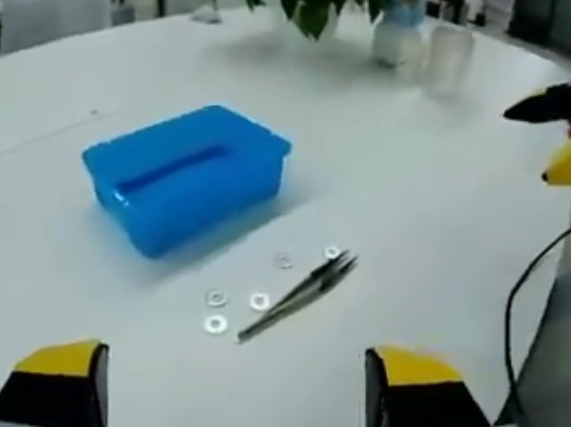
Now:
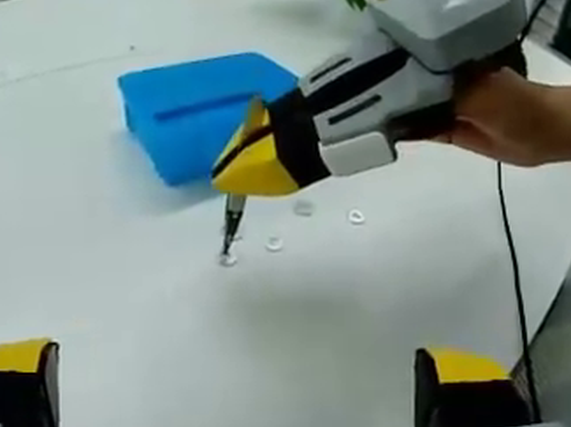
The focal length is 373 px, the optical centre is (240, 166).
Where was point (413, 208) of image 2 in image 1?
[392, 240]
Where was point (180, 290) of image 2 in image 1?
[173, 361]
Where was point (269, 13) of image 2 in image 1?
[227, 53]
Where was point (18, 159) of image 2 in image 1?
out of view
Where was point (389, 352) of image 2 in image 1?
hidden
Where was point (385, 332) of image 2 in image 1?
hidden
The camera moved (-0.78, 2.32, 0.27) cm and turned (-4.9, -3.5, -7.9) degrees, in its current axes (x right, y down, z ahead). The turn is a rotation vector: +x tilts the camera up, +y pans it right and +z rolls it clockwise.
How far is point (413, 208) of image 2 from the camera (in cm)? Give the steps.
Same point in image 1: (392, 240)
Lens distortion: too large to triangulate
Estimated depth: about 31.7 cm
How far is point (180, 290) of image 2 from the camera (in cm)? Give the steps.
Same point in image 1: (173, 361)
Lens distortion: too large to triangulate
Estimated depth: about 23.5 cm
